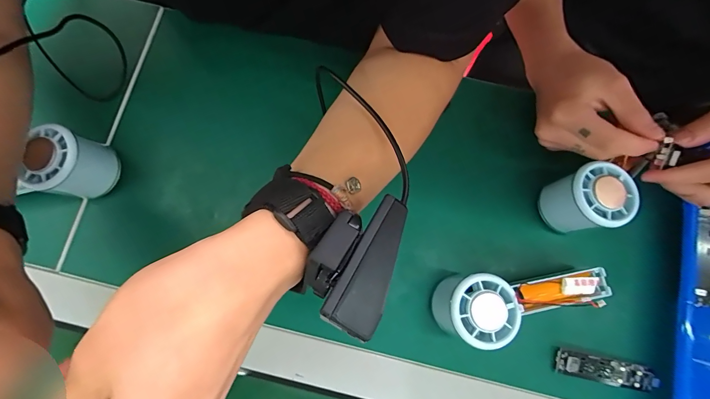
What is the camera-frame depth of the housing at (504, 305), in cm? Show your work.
Edges: (430, 303), (611, 295)
Real size across the line of sight ≈ 16.3 cm
Size in the image = √((611 - 430)² + (303 - 295)²) = 181 px
Focal length ≈ 350 px
Distance = focal length · real size / size in the image = 350 · 16.3 / 181 = 31.5 cm
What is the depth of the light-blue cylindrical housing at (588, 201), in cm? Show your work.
Edges: (538, 198), (639, 198)
Real size across the line of sight ≈ 9.4 cm
Size in the image = 639 - 538 = 101 px
Distance = focal length · real size / size in the image = 350 · 9.4 / 101 = 32.6 cm
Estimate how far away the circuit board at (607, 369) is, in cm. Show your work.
Edges: (554, 360), (660, 382)
Real size across the line of sight ≈ 9.9 cm
Size in the image = √((660 - 554)² + (382 - 360)²) = 108 px
Distance = focal length · real size / size in the image = 350 · 9.9 / 108 = 32.1 cm
